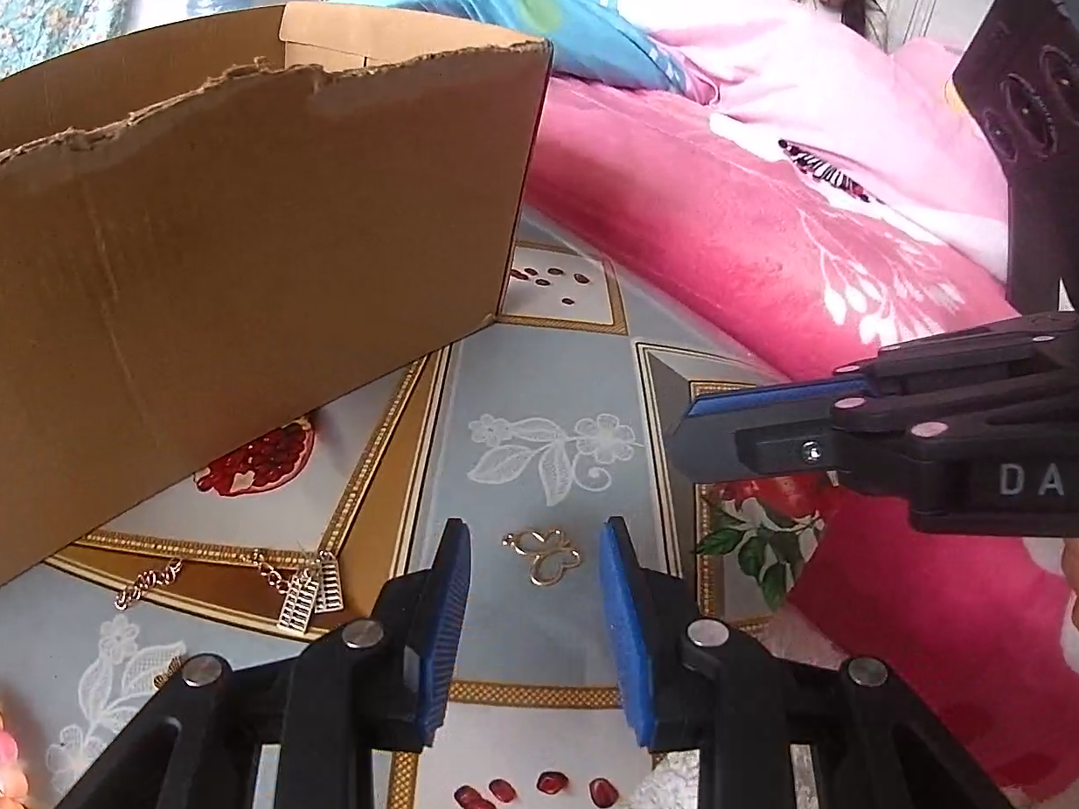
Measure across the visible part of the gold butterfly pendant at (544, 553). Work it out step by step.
Actual size ≈ 1.8 cm
Edge pixels: (526, 528), (563, 577)
Size in pixels = sqrt((563 - 526)^2 + (577 - 528)^2) = 61 px
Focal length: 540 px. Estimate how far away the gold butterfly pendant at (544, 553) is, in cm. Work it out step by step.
Depth = focal length * actual size / size in pixels = 540 * 1.8 / 61 = 15.9 cm
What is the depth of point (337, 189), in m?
0.12
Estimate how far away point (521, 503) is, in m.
0.16
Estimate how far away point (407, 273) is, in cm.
16.3
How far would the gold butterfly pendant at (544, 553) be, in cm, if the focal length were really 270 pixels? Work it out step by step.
Depth = focal length * actual size / size in pixels = 270 * 1.8 / 61 = 8.0 cm
